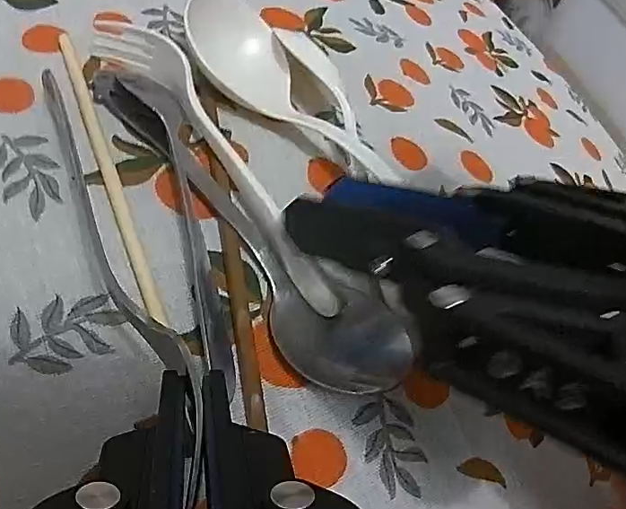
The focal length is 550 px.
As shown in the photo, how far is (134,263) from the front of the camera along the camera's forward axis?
0.172 metres

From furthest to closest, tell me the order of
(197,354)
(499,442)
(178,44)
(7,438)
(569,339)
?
(178,44)
(499,442)
(197,354)
(7,438)
(569,339)

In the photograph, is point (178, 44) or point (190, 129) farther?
point (178, 44)

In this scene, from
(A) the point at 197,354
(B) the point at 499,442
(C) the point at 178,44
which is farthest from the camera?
(C) the point at 178,44

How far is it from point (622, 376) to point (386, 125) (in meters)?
0.200

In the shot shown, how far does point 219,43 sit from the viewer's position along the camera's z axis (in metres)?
0.220

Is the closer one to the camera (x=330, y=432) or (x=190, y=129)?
(x=330, y=432)

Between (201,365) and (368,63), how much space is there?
202 mm

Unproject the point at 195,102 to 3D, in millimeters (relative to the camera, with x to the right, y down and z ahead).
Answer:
(-45, -60, 208)

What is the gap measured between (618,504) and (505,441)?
0.251ft

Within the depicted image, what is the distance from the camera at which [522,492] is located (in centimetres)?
18.9

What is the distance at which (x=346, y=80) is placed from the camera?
27.6 cm

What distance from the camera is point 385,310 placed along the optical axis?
0.601ft

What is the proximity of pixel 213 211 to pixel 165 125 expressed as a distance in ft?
0.137

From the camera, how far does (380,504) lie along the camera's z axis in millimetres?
163

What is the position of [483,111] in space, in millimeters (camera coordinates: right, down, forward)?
(107, -85, 320)

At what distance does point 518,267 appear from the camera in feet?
0.400

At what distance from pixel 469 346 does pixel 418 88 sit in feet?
0.735

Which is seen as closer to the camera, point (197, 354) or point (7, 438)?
point (7, 438)

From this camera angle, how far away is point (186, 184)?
19.4 cm

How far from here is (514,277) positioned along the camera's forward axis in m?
0.117

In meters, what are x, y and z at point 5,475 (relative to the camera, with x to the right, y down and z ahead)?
(-0.079, 0.060, 0.121)
